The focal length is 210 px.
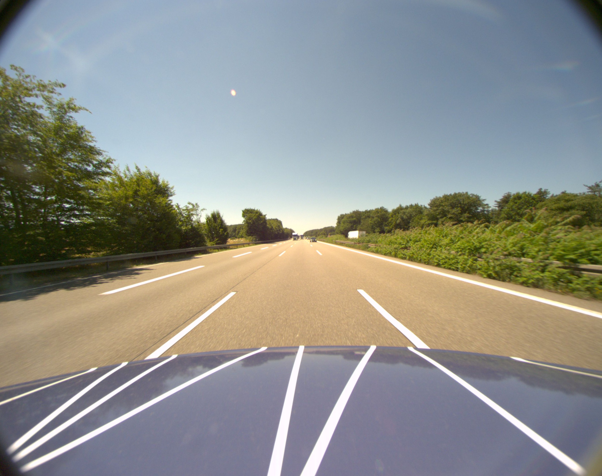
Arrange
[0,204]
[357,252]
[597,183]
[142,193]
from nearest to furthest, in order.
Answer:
[0,204] < [142,193] < [357,252] < [597,183]

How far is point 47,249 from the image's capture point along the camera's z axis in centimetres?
1022

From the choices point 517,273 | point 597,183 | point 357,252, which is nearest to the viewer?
point 517,273

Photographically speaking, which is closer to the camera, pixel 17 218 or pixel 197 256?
pixel 17 218

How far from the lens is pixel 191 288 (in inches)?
290

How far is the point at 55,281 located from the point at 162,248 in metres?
8.65

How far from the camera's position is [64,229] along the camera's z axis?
1075 centimetres

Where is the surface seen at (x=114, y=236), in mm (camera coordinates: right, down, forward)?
(-13143, -258, 14769)

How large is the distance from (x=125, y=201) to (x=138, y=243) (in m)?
3.19

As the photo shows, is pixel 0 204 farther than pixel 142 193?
No

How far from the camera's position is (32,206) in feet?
31.5

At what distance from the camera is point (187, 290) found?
698 cm

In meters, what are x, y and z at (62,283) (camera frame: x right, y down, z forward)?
(-9.91, 1.80, 8.75)

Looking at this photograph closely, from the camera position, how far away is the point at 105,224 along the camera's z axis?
43.2ft

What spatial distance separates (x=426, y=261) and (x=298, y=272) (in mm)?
6498

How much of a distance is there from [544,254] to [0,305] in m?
15.6

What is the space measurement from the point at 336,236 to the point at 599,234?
142 ft

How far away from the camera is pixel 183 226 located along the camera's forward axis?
2319 cm

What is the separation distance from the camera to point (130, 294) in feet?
21.8

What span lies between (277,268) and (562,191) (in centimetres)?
9220

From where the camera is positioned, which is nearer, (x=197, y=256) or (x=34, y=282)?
(x=34, y=282)

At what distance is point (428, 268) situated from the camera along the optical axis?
10.0m

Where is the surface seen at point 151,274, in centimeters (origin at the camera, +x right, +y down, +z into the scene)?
(-759, 170, 1066)
